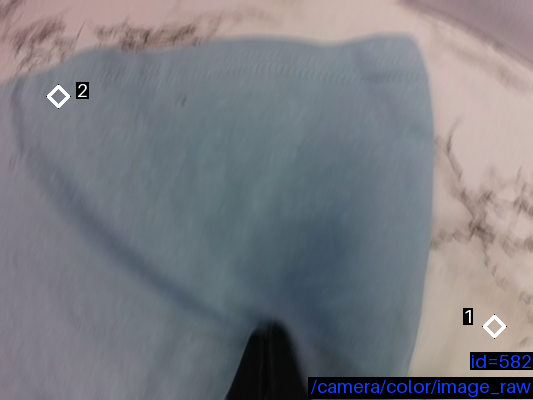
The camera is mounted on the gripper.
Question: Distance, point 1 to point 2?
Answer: 25.6 centimetres

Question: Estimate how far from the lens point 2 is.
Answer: 13.8 centimetres

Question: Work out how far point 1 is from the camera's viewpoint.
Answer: 8.4 centimetres

